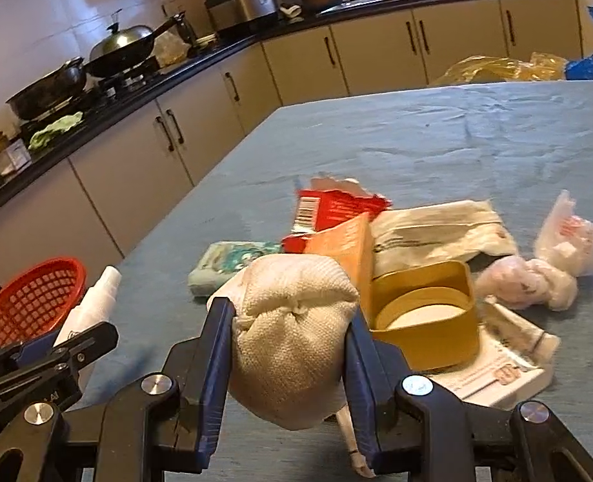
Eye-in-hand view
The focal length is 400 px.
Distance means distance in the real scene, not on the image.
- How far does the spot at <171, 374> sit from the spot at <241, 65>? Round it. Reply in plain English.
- The distance is about 170 cm.
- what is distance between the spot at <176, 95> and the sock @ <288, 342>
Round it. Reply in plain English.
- Roughly 134 cm.
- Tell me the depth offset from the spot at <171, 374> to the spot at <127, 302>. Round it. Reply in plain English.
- My estimate is 26 cm.
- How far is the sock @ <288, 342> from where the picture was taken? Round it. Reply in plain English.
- 10 cm.
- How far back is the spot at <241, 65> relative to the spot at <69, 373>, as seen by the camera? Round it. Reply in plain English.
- The spot at <241, 65> is 142 cm farther back.
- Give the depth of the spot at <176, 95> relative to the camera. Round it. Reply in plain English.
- The spot at <176, 95> sits about 126 cm away.
